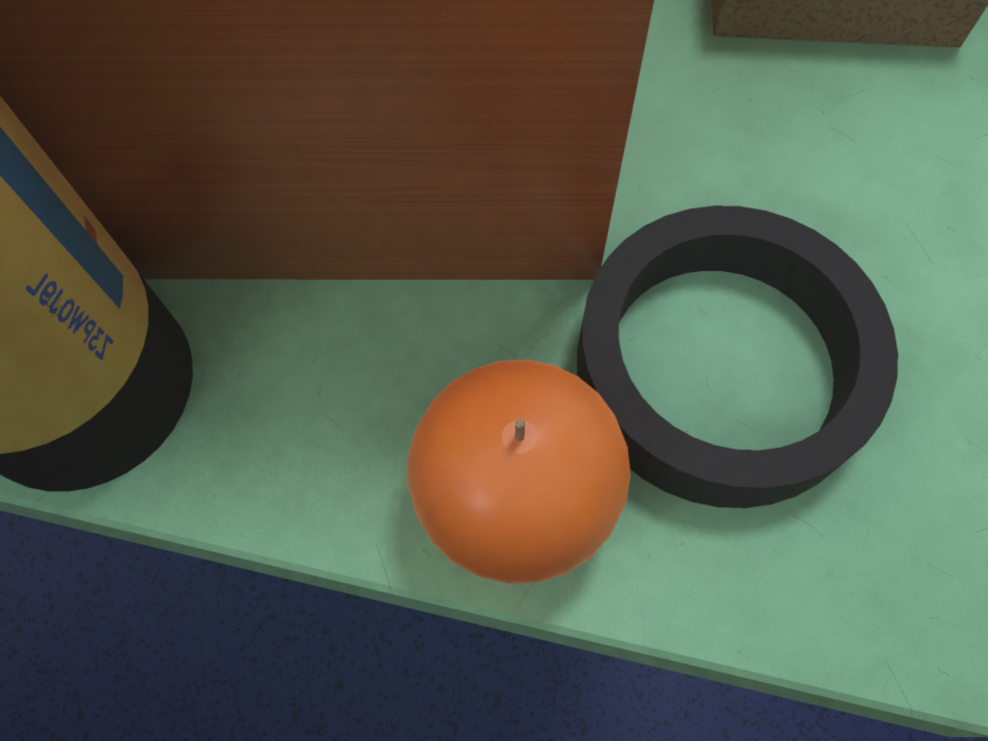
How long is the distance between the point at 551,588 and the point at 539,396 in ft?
0.23

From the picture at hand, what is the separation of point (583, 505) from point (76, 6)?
0.17 meters

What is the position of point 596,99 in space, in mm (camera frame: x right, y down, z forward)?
(27, -70, 220)

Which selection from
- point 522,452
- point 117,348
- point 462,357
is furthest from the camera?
point 462,357

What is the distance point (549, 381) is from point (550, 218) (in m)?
0.07

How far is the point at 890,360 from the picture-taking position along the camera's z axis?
26.5 cm

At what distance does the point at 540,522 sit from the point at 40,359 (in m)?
0.13

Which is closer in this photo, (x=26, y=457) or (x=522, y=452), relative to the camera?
(x=522, y=452)

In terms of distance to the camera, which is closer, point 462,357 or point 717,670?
point 717,670

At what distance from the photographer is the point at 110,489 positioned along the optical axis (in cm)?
27.6

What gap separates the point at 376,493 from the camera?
0.901 ft

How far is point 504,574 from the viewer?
22.8cm

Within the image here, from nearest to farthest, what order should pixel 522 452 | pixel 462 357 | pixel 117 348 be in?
1. pixel 522 452
2. pixel 117 348
3. pixel 462 357

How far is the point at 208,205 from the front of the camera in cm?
26.5

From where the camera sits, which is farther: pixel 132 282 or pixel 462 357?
pixel 462 357

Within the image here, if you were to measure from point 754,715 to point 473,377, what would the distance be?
101.1 cm

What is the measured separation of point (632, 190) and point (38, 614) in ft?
3.72

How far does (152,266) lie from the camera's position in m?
0.30

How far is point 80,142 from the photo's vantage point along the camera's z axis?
23.7 centimetres

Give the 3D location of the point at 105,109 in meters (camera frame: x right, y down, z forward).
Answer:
(-0.103, -0.069, 0.225)

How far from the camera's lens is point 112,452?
10.40 inches

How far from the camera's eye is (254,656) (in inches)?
44.04

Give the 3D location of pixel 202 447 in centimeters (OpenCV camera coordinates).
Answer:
(-9.7, 2.6, 28.2)
